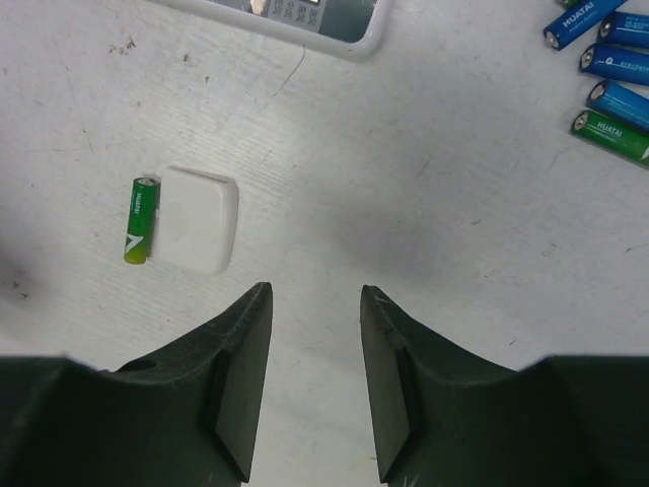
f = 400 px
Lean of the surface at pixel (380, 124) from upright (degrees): 90
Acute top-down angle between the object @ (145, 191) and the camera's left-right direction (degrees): 73
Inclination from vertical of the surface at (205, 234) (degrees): 87
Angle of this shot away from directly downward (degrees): 25
